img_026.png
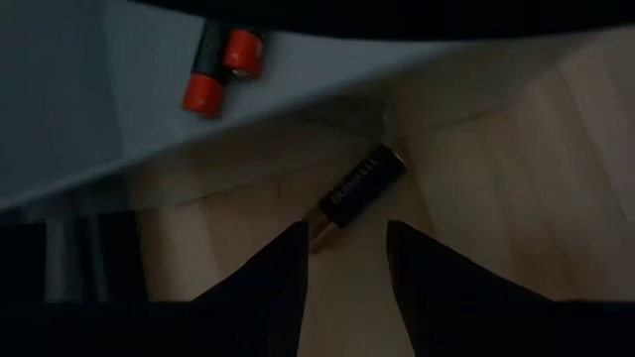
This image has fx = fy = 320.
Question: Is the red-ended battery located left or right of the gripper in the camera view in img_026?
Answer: left

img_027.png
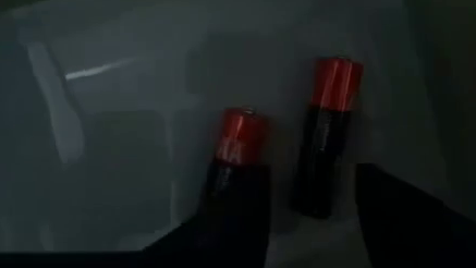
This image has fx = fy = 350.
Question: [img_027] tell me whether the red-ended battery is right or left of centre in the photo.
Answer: right

